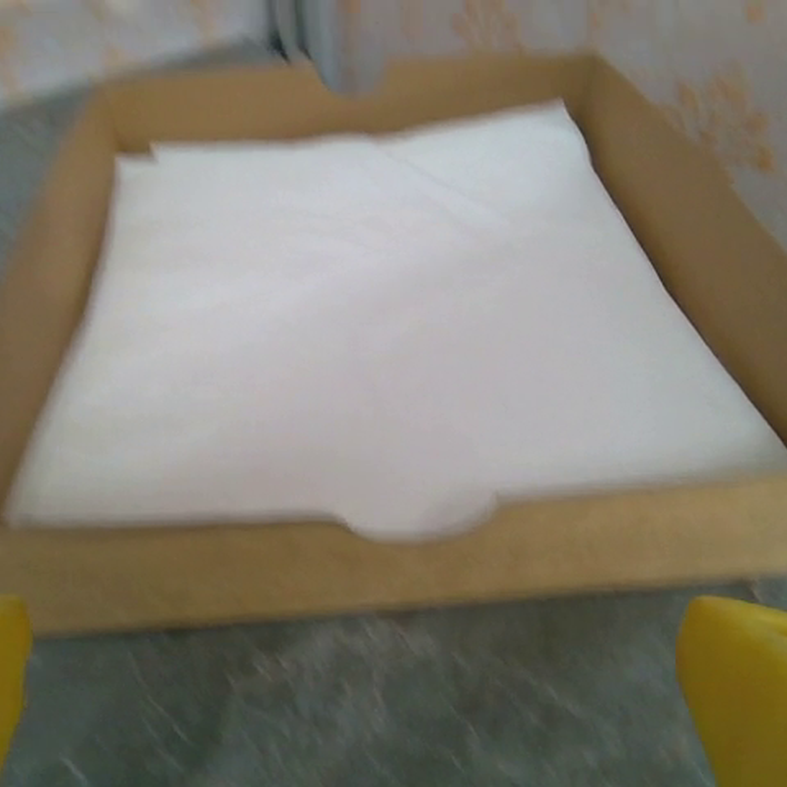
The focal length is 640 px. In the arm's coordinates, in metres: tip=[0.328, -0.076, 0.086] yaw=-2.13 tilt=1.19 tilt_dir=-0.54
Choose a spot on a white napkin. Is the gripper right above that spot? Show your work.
White napkin: pixel (397, 335)
Where the gripper would land: (378, 754)
Offset right in the image: about 0.010 m
Offset up in the image: about 0.116 m
Image right, in the arm's axes = (cos(yaw), sin(yaw)) = (cos(-2.13), sin(-2.13)) = (-0.531, -0.848)
Image up, in the arm's axes = (-sin(yaw), cos(yaw)) = (0.848, -0.531)
Move = offset right * image right + offset up * image up = 0.010 * (-0.531, -0.848) + 0.116 * (0.848, -0.531) = (0.093, -0.070) m
Target = tip + move = (0.328, -0.076) + (0.093, -0.070) = (0.421, -0.146) m
Length of the move = sqrt(0.093^2 + (-0.070)^2) = 0.116 m
Lined up (within 0.02 m)? 0.116 >= 0.02, so no
